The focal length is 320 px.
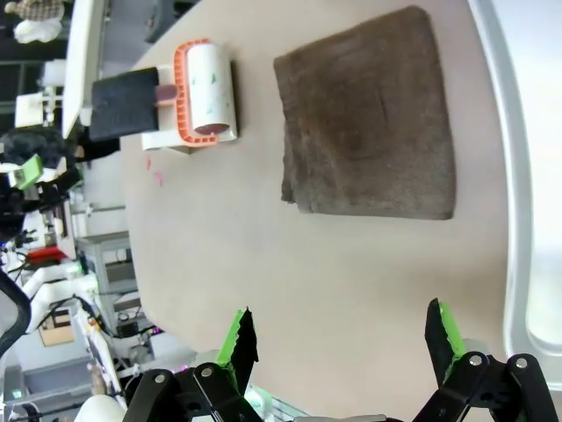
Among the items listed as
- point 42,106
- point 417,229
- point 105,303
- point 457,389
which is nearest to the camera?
point 457,389

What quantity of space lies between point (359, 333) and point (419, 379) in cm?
7.4

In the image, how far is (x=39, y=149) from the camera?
1616mm

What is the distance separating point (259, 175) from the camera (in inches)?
14.20

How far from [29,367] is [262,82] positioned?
539.2cm

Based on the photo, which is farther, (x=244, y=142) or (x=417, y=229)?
(x=244, y=142)

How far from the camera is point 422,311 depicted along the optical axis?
0.784 ft

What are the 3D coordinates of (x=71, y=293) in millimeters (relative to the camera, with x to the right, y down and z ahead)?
(-1267, 449, 1669)

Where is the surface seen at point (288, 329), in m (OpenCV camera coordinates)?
(0.014, 0.126, 0.359)

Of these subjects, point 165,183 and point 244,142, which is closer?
point 244,142

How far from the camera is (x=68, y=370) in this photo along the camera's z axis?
12.393ft

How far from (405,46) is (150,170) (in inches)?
20.11

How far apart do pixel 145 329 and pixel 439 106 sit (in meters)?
2.15

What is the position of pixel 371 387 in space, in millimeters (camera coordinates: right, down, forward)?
(95, 168, 284)

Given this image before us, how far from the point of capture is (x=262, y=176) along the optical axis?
35.6cm

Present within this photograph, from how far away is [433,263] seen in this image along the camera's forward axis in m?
0.23

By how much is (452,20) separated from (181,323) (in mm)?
613

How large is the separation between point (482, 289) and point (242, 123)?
0.31 meters

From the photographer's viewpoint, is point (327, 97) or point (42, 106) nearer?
point (327, 97)

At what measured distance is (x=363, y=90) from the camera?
0.799 ft

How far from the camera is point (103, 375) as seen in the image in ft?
6.30

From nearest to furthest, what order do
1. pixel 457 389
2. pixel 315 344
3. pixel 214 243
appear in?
pixel 457 389 < pixel 315 344 < pixel 214 243

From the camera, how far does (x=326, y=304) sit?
31.4 cm
